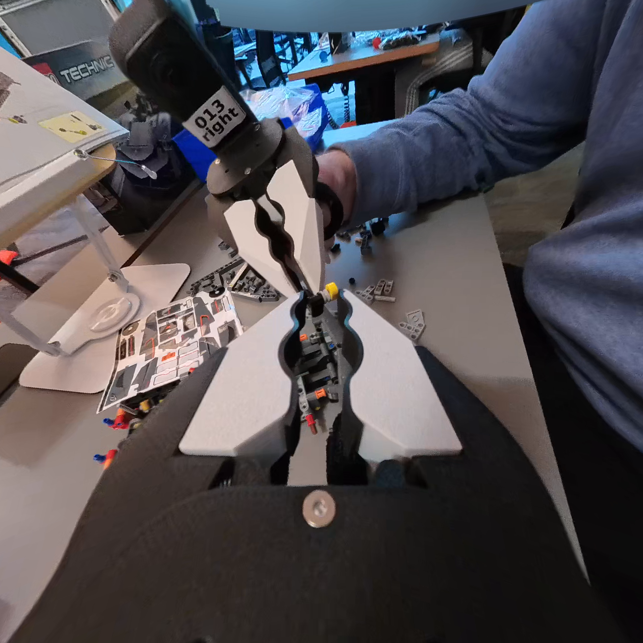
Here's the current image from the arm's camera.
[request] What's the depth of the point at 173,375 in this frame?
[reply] 29.0 centimetres.
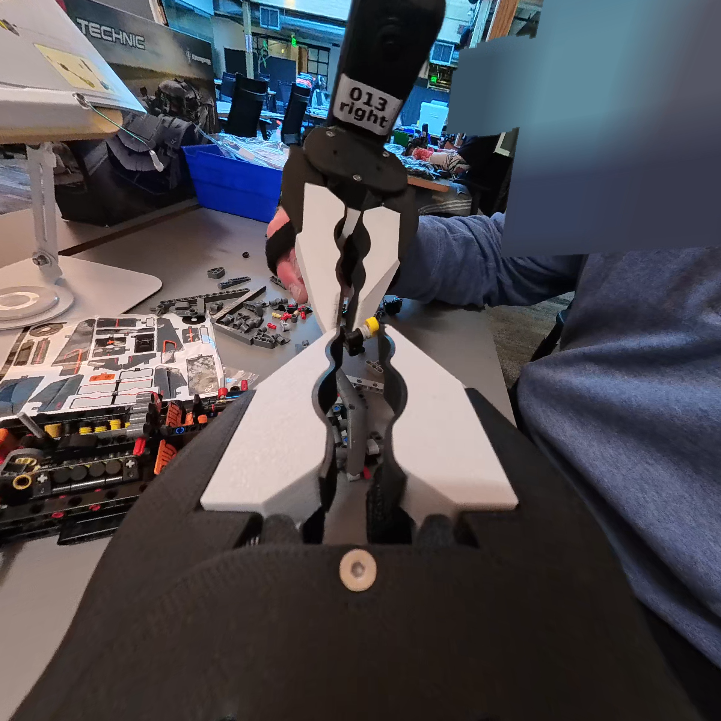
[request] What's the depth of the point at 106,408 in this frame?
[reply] 21.4 centimetres.
